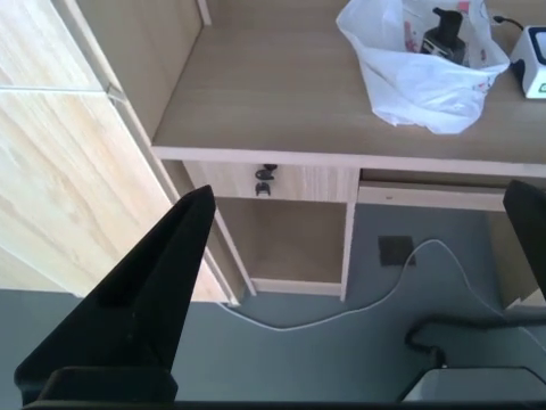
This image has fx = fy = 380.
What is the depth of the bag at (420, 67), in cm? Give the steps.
True span ≈ 20.8 cm
Edges: (361, 67), (507, 67)
Span in pixels = 507 - 361 = 146 px
Depth = focal length * true span / span in pixels = 380 * 20.8 / 146 = 54.1 cm
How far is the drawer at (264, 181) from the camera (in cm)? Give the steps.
True span ≈ 27.5 cm
Edges: (192, 178), (357, 185)
Span in pixels = sqrt((357 - 192)^2 + (185 - 178)^2) = 165 px
Depth = focal length * true span / span in pixels = 380 * 27.5 / 165 = 63.3 cm
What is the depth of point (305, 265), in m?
1.083
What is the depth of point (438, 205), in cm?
66.2
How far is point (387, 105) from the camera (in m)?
0.538
